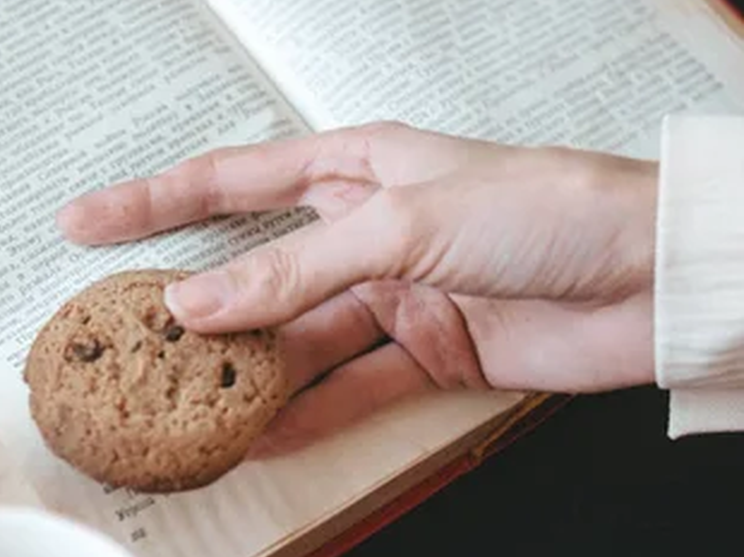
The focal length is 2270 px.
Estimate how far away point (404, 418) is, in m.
0.570
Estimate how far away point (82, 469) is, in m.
0.548
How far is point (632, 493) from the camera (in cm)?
58.5
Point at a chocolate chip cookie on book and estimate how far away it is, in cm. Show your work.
Location: (150, 387)
Edges: (30, 358), (272, 418)
Span in the image = √((272 - 30)² + (418 - 358)²) = 249 px
Real span ≈ 6.0 cm
Distance from the camera = focal length × real span / span in the image = 2270 × 6.0 / 249 = 54.7 cm
